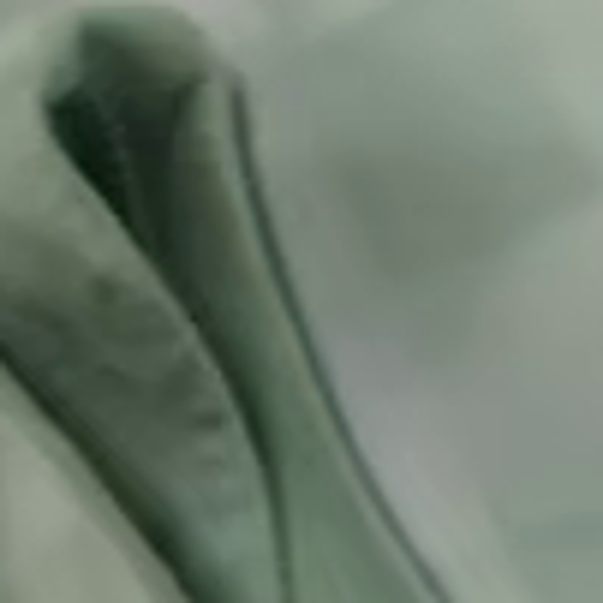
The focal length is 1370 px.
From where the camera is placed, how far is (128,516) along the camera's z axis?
0.27 meters

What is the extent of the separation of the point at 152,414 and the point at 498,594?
0.08 m

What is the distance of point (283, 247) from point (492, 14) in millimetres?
56

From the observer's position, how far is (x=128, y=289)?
0.26m

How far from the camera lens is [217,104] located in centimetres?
24.9

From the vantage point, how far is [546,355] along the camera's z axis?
0.22m

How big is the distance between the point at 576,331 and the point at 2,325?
12.2 centimetres

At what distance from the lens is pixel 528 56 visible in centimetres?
21.4

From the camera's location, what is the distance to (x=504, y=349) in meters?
0.22

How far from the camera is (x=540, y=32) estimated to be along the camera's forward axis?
0.698ft

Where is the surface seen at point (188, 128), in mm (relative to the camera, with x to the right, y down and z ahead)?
(-20, -31, 253)

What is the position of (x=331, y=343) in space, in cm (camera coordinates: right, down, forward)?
(0.5, 0.7, 24.3)

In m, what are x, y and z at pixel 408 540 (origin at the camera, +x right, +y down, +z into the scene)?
(0.019, 0.042, 0.237)

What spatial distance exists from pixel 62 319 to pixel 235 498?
0.164ft

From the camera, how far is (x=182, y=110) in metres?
0.25

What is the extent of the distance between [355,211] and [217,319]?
0.117ft

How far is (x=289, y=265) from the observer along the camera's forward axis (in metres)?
0.25

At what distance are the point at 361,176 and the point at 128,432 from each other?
0.07 m
